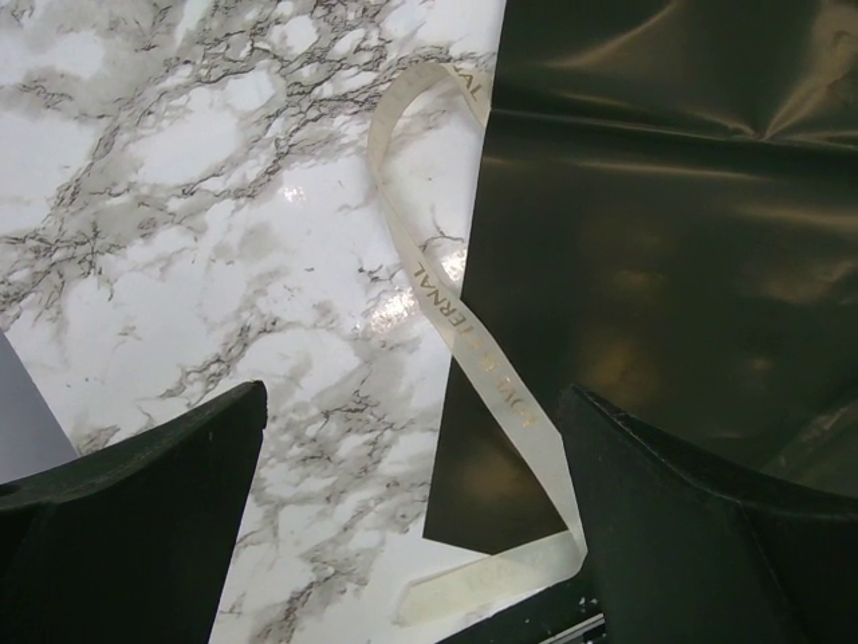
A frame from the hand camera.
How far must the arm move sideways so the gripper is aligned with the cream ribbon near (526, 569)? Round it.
6cm right
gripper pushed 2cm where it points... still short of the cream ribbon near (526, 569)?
No
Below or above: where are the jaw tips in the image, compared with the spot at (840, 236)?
Below
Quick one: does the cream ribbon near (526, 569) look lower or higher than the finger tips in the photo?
Lower
